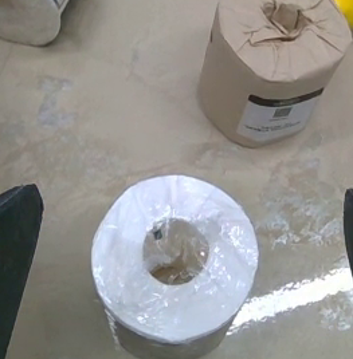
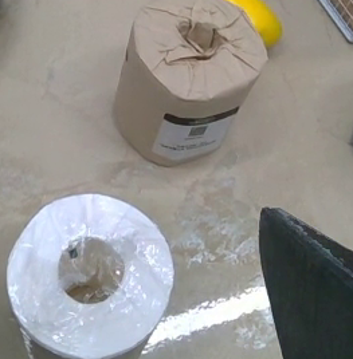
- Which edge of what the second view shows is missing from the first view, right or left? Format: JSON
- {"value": "right"}
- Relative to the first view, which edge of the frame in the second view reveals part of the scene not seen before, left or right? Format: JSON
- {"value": "right"}
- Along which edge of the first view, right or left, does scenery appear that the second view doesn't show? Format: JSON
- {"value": "left"}
